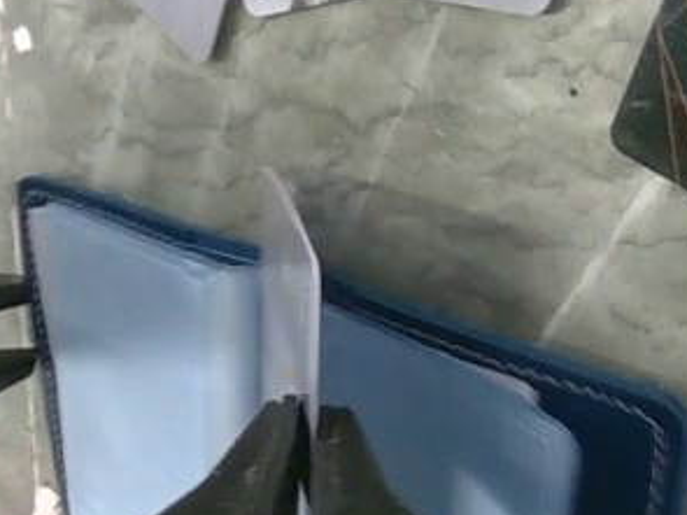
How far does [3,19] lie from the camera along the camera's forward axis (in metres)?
0.232

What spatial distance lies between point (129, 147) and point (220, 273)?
0.041 m

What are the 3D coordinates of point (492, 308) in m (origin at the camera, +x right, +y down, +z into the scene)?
(0.023, 0.008, 0.155)

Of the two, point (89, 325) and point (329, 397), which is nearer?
point (329, 397)

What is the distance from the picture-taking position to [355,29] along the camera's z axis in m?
0.161

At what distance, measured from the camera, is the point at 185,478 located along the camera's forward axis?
209mm

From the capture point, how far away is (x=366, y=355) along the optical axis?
171 millimetres

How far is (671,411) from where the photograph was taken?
0.443ft

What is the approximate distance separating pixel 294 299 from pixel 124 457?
0.078 m

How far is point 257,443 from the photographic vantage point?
122 millimetres

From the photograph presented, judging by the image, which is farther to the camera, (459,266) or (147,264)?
(147,264)

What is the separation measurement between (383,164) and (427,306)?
2.4 centimetres

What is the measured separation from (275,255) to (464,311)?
3.8 centimetres

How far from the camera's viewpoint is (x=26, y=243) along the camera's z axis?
240 mm

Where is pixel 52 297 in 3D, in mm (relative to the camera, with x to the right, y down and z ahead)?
(-67, 9, 232)

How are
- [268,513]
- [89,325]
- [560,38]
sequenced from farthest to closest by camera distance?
[89,325]
[560,38]
[268,513]

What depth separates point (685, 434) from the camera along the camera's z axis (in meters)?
0.135
